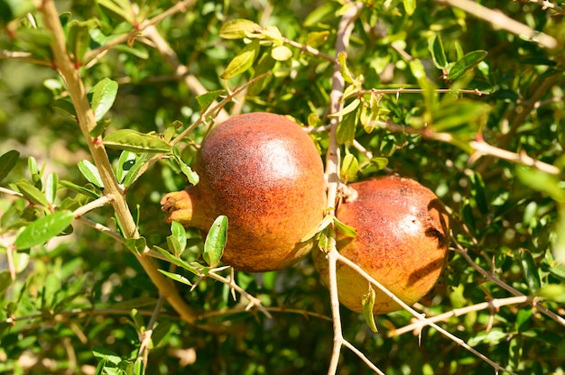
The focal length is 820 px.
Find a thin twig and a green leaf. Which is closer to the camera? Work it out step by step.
Thin twig: at (459, 312), depth ≈ 40.3 cm
Green leaf: at (135, 141), depth ≈ 34.9 cm
Depths: 34.9 < 40.3
Closer to the camera: green leaf
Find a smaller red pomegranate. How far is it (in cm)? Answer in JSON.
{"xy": [389, 242], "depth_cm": 39.9}
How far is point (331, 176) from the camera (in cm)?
41.4
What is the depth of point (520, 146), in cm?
49.4
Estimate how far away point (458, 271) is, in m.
0.45
